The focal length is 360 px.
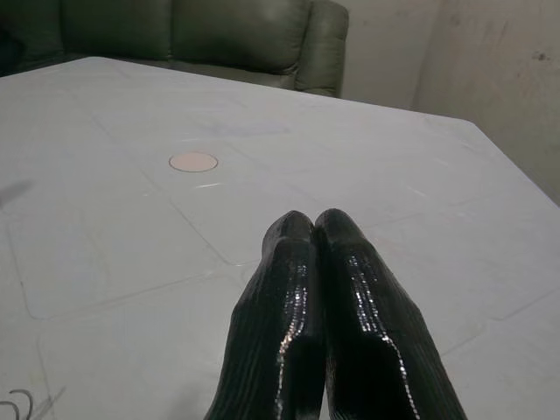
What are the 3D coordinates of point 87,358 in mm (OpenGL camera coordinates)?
(-95, -74, -175)

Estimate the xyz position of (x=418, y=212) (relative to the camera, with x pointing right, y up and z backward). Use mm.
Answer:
(135, -3, -340)

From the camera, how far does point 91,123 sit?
43.0 centimetres

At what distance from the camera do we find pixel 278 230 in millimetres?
89

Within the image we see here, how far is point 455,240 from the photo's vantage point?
30.6cm

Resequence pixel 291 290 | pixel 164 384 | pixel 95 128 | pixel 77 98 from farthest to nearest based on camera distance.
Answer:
1. pixel 77 98
2. pixel 95 128
3. pixel 164 384
4. pixel 291 290

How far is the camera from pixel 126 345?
0.603ft

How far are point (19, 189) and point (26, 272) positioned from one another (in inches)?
4.26

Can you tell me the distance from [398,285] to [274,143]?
0.39m

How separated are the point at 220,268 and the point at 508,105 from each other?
2.688 ft

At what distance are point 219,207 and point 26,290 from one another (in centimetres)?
14.5

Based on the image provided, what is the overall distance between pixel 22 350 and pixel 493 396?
0.786 ft

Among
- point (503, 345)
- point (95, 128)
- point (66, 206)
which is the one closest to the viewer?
point (503, 345)

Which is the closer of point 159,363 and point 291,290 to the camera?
point 291,290

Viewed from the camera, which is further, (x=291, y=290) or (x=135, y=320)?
(x=135, y=320)

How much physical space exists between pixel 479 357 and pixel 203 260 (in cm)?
18.1

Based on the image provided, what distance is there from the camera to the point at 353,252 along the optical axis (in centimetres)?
7.1

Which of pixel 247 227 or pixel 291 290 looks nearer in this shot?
pixel 291 290

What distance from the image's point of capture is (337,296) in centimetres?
6.7

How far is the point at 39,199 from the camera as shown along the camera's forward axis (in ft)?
0.92

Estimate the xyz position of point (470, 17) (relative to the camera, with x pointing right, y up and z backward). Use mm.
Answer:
(551, 550, -1010)

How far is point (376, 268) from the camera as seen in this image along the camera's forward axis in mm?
69

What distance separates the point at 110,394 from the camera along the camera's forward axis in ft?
0.53
